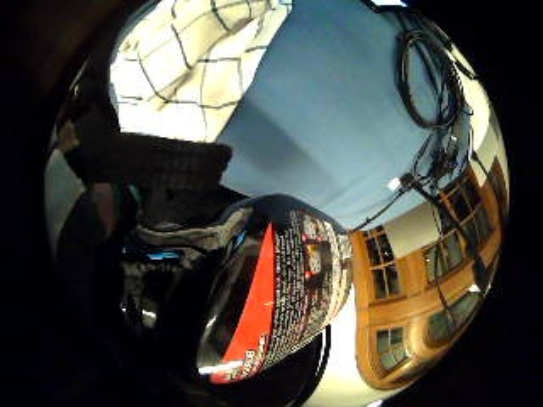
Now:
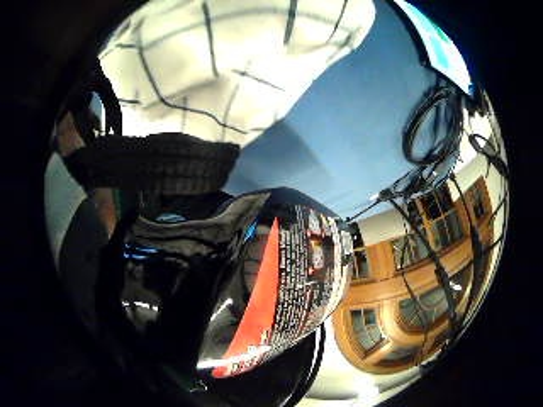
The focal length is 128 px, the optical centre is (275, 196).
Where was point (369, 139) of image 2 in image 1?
[354, 98]
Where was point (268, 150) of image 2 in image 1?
[248, 129]
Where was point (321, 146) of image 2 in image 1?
[300, 115]
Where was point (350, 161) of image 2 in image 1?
[343, 131]
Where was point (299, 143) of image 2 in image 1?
[275, 115]
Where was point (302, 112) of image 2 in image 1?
[267, 83]
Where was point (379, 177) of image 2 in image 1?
[393, 154]
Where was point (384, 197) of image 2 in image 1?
[406, 185]
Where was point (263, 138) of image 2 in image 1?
[239, 116]
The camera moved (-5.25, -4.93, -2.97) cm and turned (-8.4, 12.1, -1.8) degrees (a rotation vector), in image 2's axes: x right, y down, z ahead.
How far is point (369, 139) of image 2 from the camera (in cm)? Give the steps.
In image 1: (354, 98)
Lens distortion: too large to triangulate
Depth ≈ 13.4 cm
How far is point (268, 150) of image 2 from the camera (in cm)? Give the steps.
In image 1: (248, 129)
Lens distortion: too large to triangulate
Depth ≈ 15.4 cm
